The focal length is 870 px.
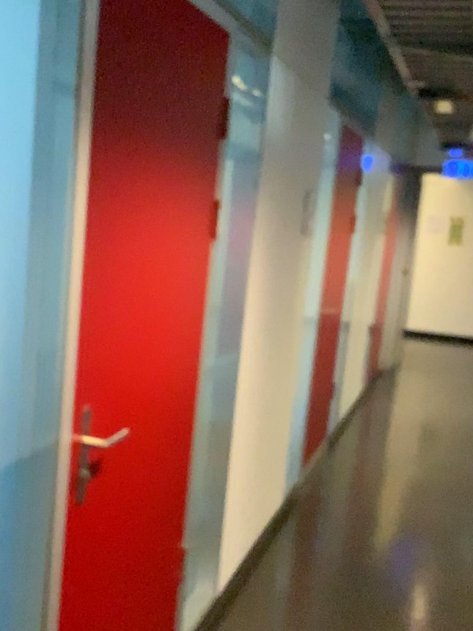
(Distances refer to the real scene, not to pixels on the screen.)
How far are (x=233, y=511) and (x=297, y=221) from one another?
129 cm

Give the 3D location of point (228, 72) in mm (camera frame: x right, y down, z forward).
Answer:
(-25, -762, 2772)

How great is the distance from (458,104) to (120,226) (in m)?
3.13

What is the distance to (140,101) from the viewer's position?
80.5 inches

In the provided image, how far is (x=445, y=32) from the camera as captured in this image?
3.30 meters

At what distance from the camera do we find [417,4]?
2.91 meters

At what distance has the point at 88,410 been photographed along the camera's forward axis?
1964 mm

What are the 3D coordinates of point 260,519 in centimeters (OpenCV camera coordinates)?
(12, 99, 417)

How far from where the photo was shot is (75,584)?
2.02m

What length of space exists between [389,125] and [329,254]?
84cm

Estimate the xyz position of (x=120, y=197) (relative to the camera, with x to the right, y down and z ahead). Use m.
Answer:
(-0.27, -0.27, 2.00)

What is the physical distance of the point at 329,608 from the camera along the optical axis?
140 inches

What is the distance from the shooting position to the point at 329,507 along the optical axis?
4798 millimetres

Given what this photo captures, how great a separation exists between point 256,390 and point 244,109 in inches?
47.5

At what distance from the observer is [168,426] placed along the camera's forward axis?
259cm

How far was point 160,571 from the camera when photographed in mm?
2653
